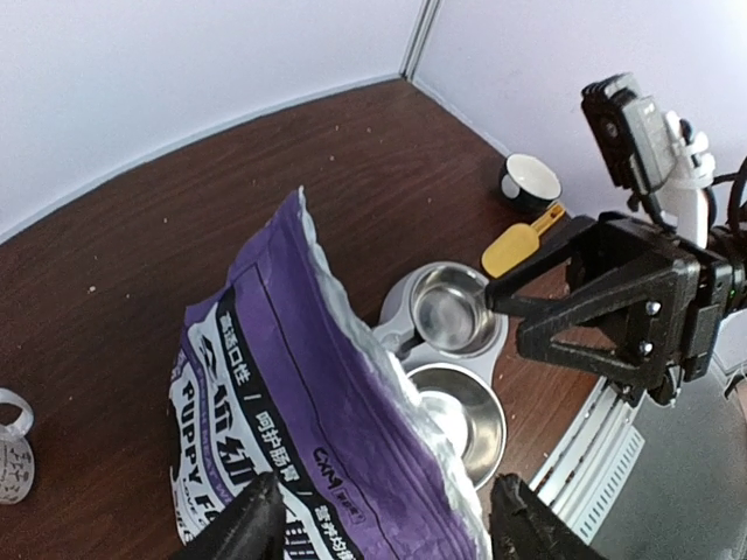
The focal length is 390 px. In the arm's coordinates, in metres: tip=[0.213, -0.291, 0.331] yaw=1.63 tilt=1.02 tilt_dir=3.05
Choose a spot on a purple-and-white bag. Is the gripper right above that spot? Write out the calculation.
Purple-and-white bag: at (286, 387)
Where the gripper would land: (343, 504)
Gap right in the picture ~ -0.030 m
Gap up in the picture ~ 0.050 m
Picture right, in the arm's axes = (cos(yaw), sin(yaw)) = (cos(1.63), sin(1.63)) = (-0.059, 0.998)
Picture up, in the arm's axes = (-sin(yaw), cos(yaw)) = (-0.998, -0.059)
Move = gap right * picture right + gap up * picture up = -0.030 * (-0.059, 0.998) + 0.050 * (-0.998, -0.059) = (-0.048, -0.033) m
New position = tip + move = (0.213, -0.291) + (-0.048, -0.033) = (0.165, -0.324) m
Length of the move = sqrt((-0.048)**2 + (-0.033)**2) = 0.058 m
Lined up (within 0.02 m)? 0.058 >= 0.02, so no
